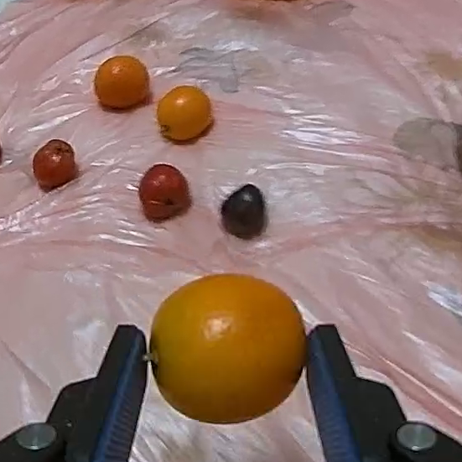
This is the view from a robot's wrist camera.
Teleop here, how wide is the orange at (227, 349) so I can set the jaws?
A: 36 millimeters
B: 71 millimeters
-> A
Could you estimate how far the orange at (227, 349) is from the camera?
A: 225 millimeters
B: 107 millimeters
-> B
